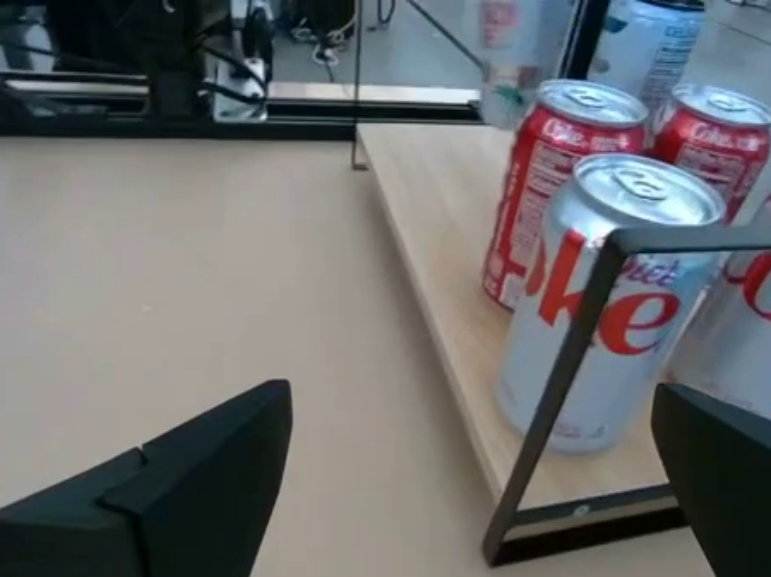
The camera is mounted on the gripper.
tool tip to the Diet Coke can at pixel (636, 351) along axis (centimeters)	9.6
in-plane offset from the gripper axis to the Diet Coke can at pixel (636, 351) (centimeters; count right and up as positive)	[7.0, -3.3]
